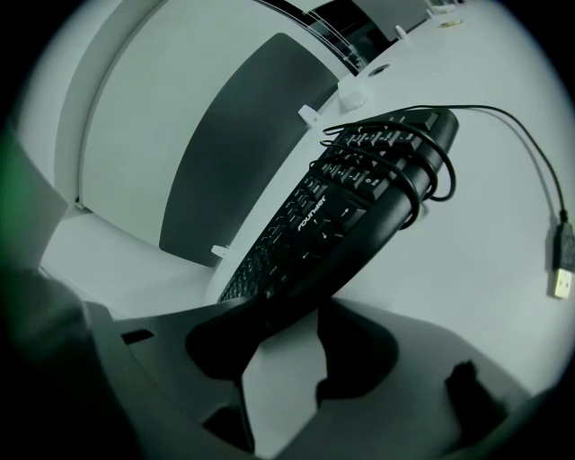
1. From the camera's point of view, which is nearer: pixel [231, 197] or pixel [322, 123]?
Pixel [322, 123].
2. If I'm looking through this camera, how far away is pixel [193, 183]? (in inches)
13.0 inches.
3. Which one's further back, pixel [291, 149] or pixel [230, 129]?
Pixel [291, 149].
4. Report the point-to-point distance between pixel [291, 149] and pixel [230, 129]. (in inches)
6.9 inches.
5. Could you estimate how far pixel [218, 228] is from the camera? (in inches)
17.2 inches.
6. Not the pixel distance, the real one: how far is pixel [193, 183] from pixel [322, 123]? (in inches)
15.2 inches.
